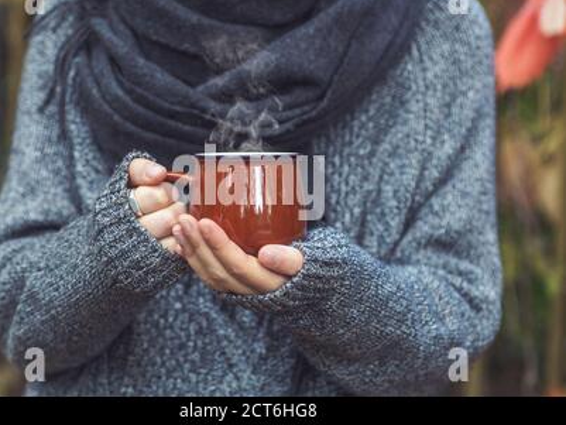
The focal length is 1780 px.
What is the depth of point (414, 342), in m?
1.689
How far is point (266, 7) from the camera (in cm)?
173.5
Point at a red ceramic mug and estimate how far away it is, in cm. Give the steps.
Pixel: (249, 196)
Endpoints: (170, 172), (302, 215)
Apparent size = √((302 - 170)² + (215 - 172)²) = 139 px
Physical size ≈ 12.0 cm
Distance = focal length × physical size / apparent size = 1780 × 12.0 / 139 = 153.7 cm
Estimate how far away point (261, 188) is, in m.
1.540
